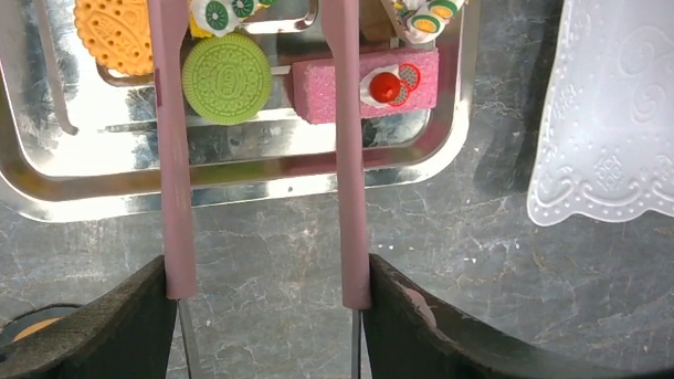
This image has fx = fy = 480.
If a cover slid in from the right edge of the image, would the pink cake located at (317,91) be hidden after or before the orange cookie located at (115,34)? before
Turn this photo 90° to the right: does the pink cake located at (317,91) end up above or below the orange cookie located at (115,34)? below
